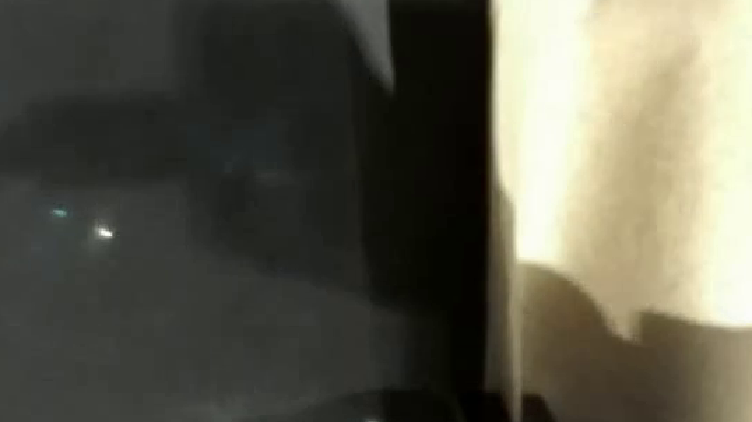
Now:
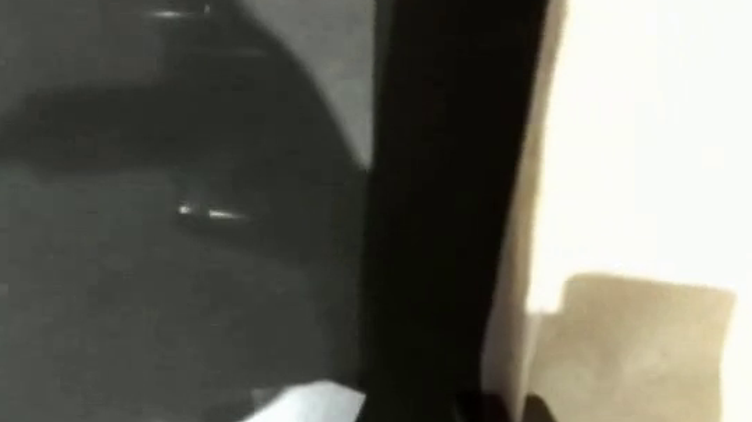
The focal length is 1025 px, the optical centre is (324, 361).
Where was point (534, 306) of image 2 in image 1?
moved
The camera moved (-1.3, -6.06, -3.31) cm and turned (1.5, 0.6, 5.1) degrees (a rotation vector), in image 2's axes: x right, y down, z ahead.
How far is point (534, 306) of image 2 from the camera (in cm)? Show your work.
In image 1: it moved, so can't triangulate
Estimated depth ≈ 17.4 cm
